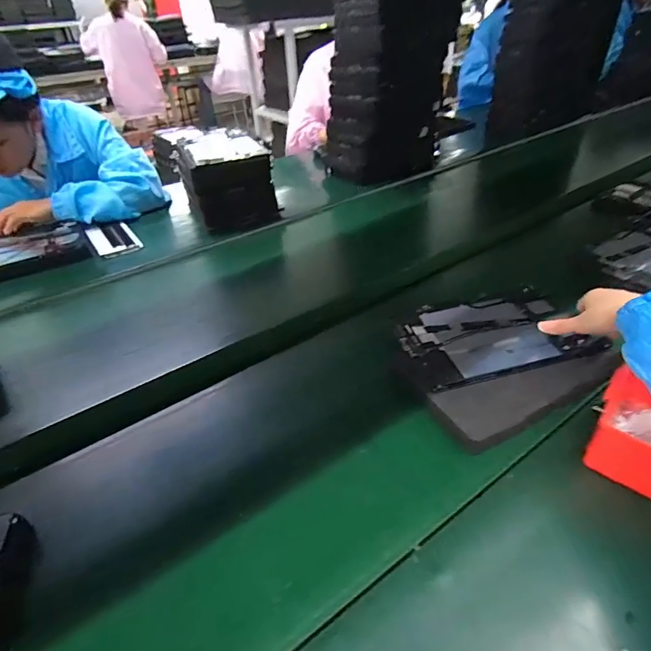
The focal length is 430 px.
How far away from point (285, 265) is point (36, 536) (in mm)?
681

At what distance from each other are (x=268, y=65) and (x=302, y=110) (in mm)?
1027

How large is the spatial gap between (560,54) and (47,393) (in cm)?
148.7

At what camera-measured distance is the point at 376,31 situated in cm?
85.4

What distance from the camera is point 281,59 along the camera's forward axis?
2.07 metres

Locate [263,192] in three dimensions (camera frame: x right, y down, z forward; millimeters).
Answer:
(-127, -272, 876)

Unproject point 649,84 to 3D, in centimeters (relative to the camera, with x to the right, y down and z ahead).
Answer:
(126.3, -93.9, 167.2)

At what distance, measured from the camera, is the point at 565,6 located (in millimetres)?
1113

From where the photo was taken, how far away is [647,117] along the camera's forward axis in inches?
68.22

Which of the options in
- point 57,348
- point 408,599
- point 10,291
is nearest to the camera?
point 408,599

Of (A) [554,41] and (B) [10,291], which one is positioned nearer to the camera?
(B) [10,291]

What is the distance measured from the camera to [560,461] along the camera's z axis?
1.355 ft

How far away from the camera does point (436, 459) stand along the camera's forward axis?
1.428 ft

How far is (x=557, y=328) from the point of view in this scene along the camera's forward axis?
0.50 meters

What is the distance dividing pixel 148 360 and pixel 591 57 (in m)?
1.41

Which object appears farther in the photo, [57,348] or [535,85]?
[535,85]

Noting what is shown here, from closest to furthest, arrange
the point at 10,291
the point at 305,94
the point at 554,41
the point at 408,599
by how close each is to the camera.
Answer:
the point at 408,599 → the point at 10,291 → the point at 554,41 → the point at 305,94

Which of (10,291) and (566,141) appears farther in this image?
(566,141)

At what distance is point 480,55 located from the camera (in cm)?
155.0

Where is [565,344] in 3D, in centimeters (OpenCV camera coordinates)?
(29.8, 2.4, 53.2)

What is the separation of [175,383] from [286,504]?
0.42 metres

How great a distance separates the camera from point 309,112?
4.657 ft

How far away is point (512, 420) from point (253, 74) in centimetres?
244.1
